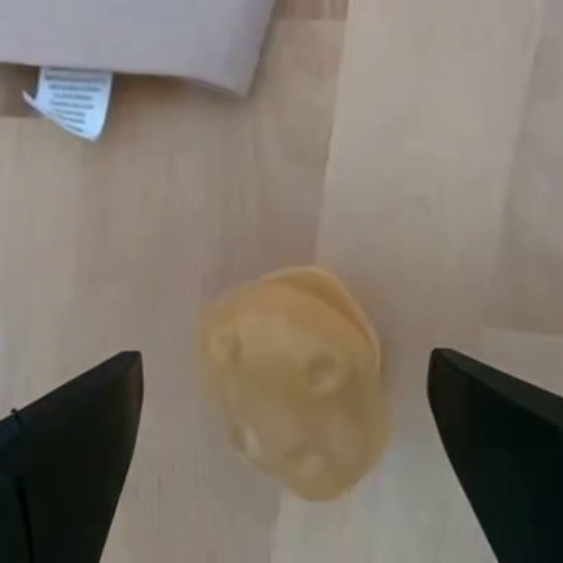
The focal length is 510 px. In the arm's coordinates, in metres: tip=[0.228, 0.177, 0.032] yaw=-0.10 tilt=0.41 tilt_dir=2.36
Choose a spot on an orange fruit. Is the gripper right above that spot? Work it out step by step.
Orange fruit: pixel (296, 383)
Where the gripper would land: (296, 356)
Error right in the image ≈ 0.001 m
Error up in the image ≈ -0.007 m
Image right, in the arm's axes = (cos(yaw), sin(yaw)) = (cos(-0.10), sin(-0.10)) = (0.995, -0.100)
Image up, in the arm's axes = (-sin(yaw), cos(yaw)) = (0.100, 0.995)
Move = error right × image right + error up × image up = 0.001 × (0.995, -0.100) + (-0.007) × (0.100, 0.995) = (0.000, -0.007) m
New position = tip + move = (0.228, 0.177) + (0.000, -0.007) = (0.228, 0.170) m
Length of the move = √(0.000² + (-0.007)²) = 0.007 m
Lined up (within 0.02 m)? 0.007 < 0.02, so yes
